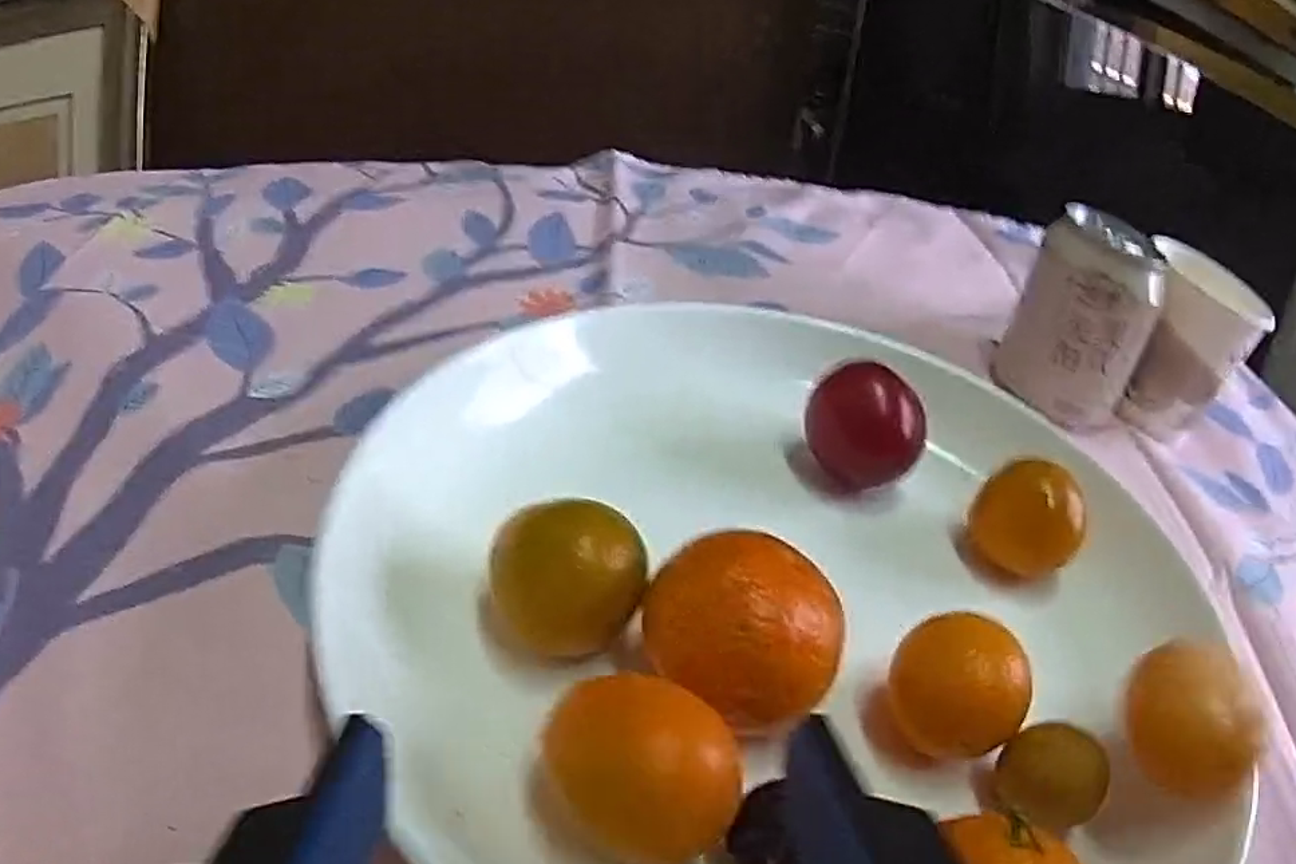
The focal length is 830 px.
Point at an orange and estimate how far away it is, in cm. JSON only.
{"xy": [643, 765], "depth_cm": 14.2}
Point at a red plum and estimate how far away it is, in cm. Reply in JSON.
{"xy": [864, 426], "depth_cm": 24.1}
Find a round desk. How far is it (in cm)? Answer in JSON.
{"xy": [87, 665], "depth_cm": 18.0}
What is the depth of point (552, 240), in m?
0.370
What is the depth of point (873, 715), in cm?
19.7
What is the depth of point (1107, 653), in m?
0.216
